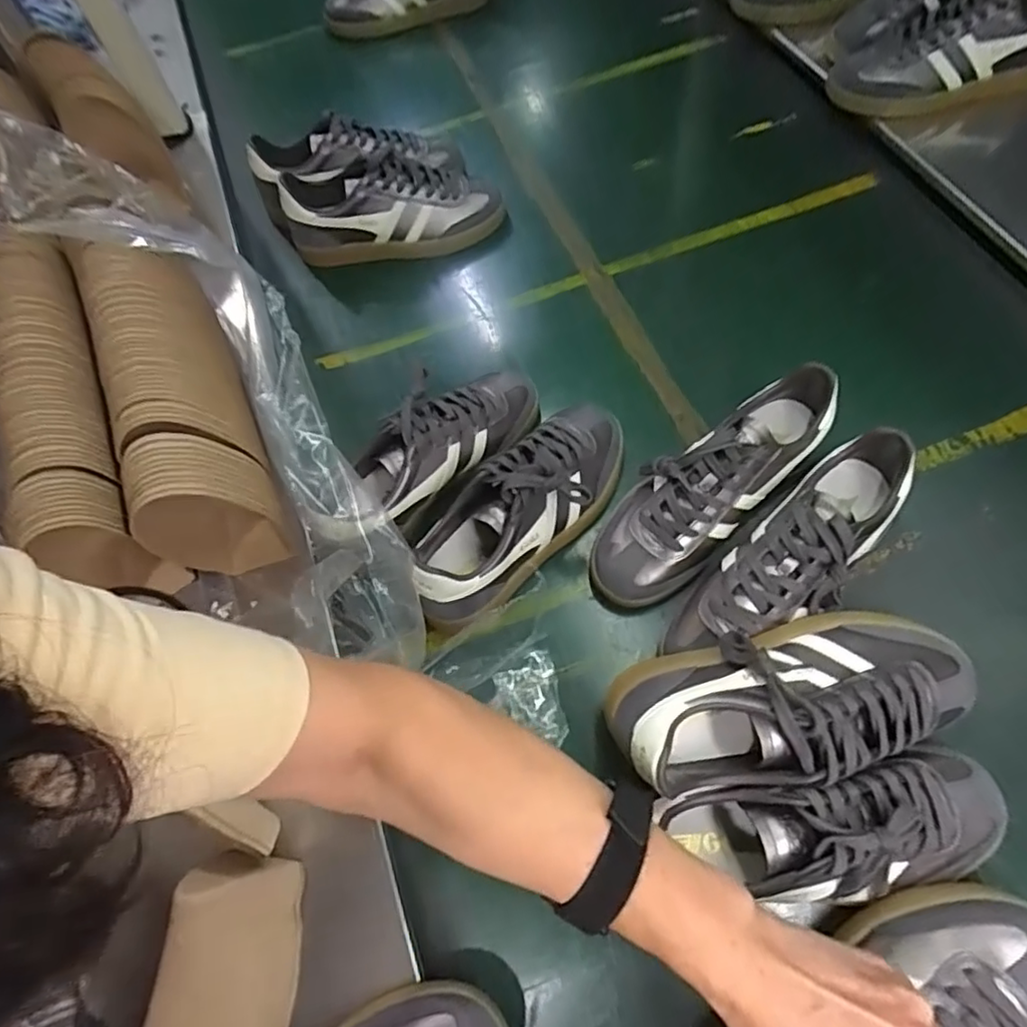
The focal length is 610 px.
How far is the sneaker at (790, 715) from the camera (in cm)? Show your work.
Edge pixels: (621, 753), (969, 659)
Actual span parallel to the image plane: about 25.2 cm
Span in the image = sqrt((969 - 621)^2 + (753 - 659)^2) = 360 px
Distance = focal length * actual span / span in the image = 610 * 25.2 / 360 = 42.7 cm
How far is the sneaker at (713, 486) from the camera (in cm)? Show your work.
Edge pixels: (823, 364), (602, 599)
Actual span parallel to the image plane: about 27.6 cm
Span in the image = sqrt((823 - 602)^2 + (599 - 364)^2) = 323 px
Distance = focal length * actual span / span in the image = 610 * 27.6 / 323 = 52.1 cm
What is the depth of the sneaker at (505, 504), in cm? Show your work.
Edge pixels: (420, 600), (620, 423)
Actual span parallel to the image plane: about 23.3 cm
Span in the image = sqrt((620 - 420)^2 + (600 - 423)^2) = 267 px
Distance = focal length * actual span / span in the image = 610 * 23.3 / 267 = 53.2 cm
